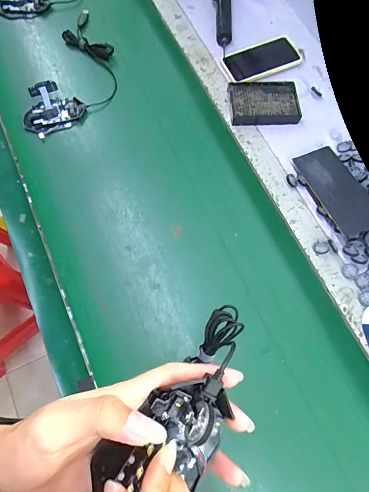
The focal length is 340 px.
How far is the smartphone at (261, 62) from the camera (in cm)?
73.5
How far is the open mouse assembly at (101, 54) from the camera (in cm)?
70.3
